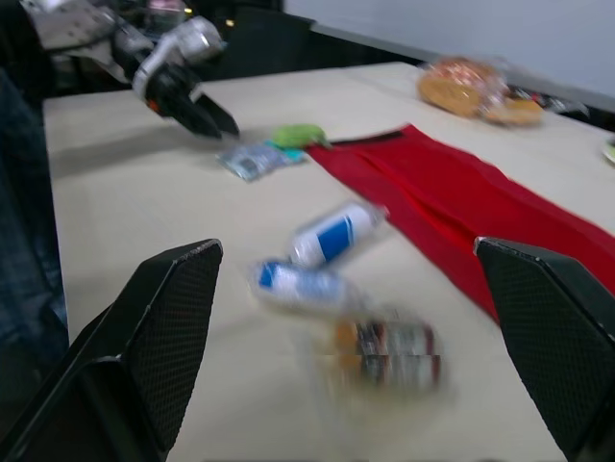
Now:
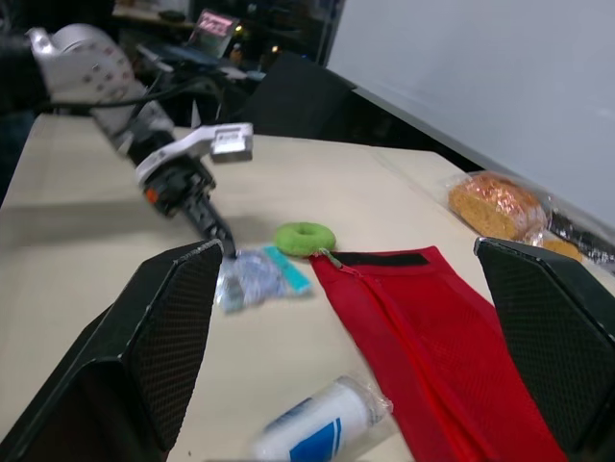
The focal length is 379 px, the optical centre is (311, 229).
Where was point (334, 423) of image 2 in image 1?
[346, 217]
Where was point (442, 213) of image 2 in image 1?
[414, 103]
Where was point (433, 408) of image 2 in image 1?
[422, 213]
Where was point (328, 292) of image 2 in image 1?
[325, 165]
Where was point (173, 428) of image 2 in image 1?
on the gripper
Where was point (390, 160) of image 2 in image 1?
[361, 74]
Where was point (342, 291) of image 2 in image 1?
[337, 161]
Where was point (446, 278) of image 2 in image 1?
[422, 141]
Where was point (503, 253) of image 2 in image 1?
on the gripper
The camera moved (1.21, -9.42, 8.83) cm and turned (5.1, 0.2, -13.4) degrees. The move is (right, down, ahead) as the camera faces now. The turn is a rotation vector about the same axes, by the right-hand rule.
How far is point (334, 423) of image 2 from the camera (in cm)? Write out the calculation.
Match in image 1: (346, 217)
Lens distortion: small
With the camera's turn undone = (346, 217) rotated by (-5.1, -0.2, 13.4) degrees = (343, 259)
Shift in y = 259 − 423 = -164 px
Pixels from centre = 259 − 229 = 30 px
Depth = (focal length × move down − pixels from centre × move ahead) / shift = (379 × (-9.42) − 30 × 8.83) / (-164) = (-3570.18 − 264.9) / (-164) = -3835.08 / (-164) = 23.4 cm
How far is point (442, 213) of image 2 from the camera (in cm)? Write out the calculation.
Match in image 1: (414, 103)
Lens distortion: small
With the camera's turn undone = (414, 103) rotated by (-5.1, -0.2, 13.4) degrees = (432, 166)
Shift in y = 166 − 213 = -47 px
Pixels from centre = 166 − 229 = -63 px
Depth = (focal length × move down − pixels from centre × move ahead) / shift = (379 × (-9.42) − (-63) × 8.83) / (-47) = (-3570.18 − (-556.29)) / (-47) = -3013.89 / (-47) = 64.1 cm
